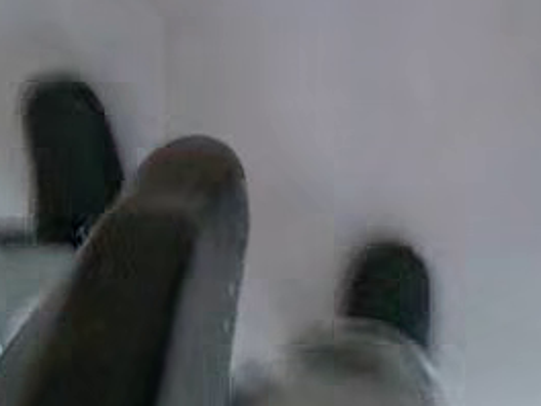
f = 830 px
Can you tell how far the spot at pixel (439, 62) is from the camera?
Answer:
Roughly 59.7 centimeters.
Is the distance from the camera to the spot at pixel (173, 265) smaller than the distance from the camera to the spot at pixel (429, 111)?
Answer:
Yes.
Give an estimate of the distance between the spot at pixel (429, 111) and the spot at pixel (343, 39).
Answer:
Roughly 8.4 centimeters.
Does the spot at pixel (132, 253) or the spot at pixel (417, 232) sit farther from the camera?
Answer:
The spot at pixel (417, 232).
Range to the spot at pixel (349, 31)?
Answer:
Roughly 60.6 centimeters.
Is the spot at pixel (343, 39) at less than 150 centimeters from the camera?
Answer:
Yes.
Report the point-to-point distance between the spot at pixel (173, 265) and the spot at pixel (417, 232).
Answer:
Roughly 56.0 centimeters.
